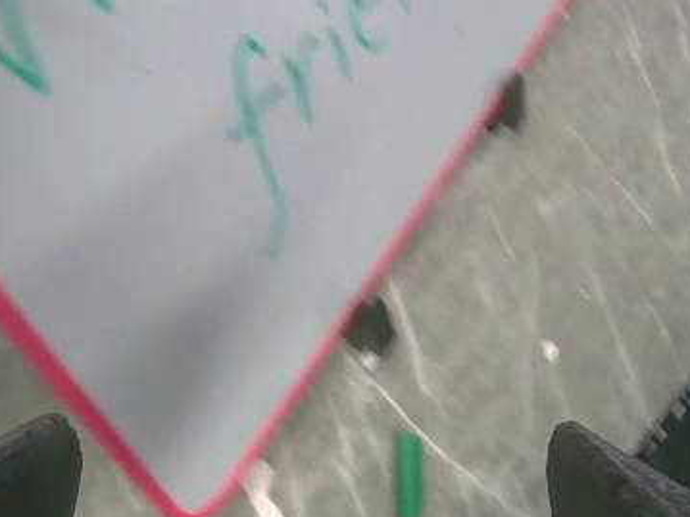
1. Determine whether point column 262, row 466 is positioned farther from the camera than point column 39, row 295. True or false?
true
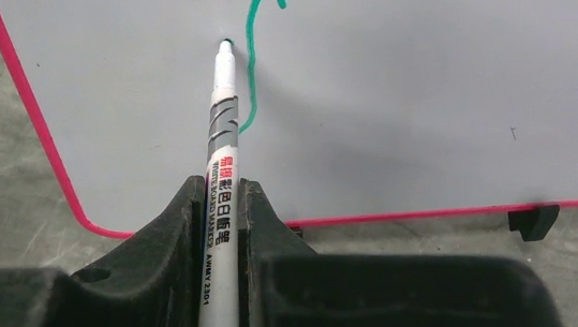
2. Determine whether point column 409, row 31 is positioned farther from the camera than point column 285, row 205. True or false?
false
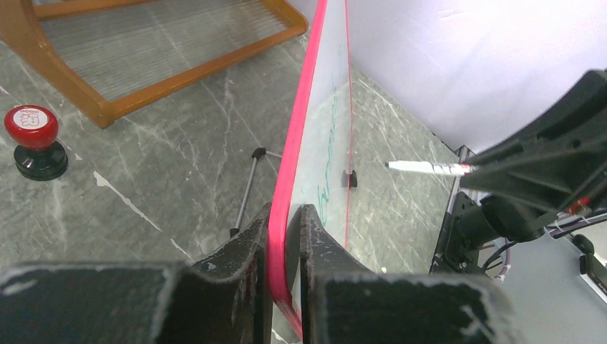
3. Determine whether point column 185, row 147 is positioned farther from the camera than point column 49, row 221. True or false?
true
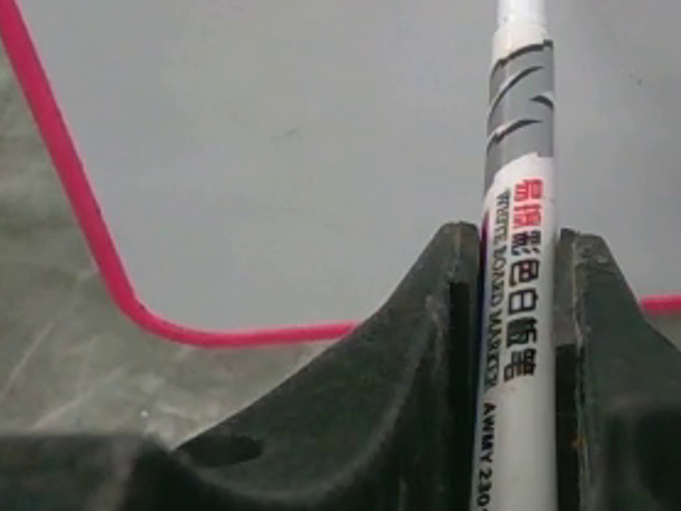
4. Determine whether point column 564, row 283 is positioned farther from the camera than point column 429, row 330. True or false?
true
